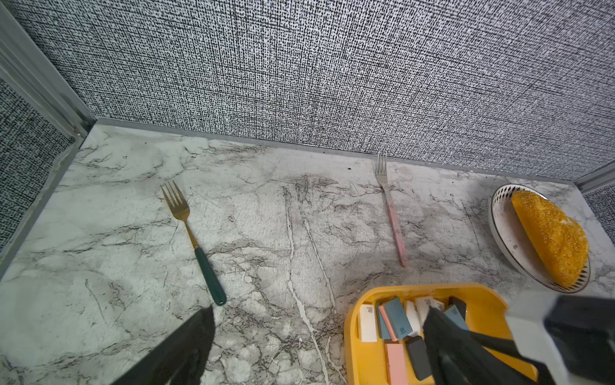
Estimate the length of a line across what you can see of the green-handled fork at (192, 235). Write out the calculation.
True size ≈ 20.0 cm
Edge pixels: (167, 182), (225, 303)
Apparent size = √((225 − 167)² + (303 − 182)²) = 134 px
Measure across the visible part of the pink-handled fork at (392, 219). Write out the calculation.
True size ≈ 21.4 cm
Edge pixels: (378, 154), (402, 265)
Apparent size = √((402 − 378)² + (265 − 154)²) = 114 px
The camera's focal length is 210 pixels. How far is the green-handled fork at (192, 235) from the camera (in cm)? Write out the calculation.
Distance from the camera = focal length × true size / apparent size = 210 × 20.0 / 134 = 31.3 cm
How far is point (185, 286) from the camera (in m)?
0.287
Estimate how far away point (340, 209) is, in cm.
38.4
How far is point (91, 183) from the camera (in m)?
0.320
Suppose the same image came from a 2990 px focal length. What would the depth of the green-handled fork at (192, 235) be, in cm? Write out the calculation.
Distance from the camera = focal length × true size / apparent size = 2990 × 20.0 / 134 = 446.3 cm
